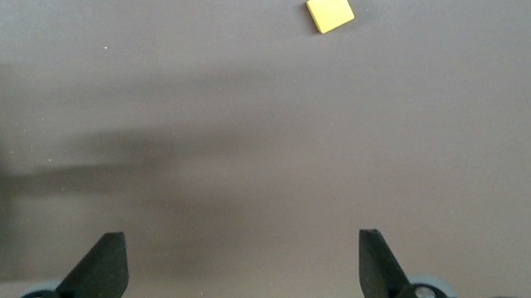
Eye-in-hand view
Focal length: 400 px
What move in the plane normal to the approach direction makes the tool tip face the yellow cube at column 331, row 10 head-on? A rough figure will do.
right by 4 inches; up by 5 inches

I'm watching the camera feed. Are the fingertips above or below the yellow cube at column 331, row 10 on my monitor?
below

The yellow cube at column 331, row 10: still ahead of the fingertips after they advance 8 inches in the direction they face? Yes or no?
yes

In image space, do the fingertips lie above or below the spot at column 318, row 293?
above

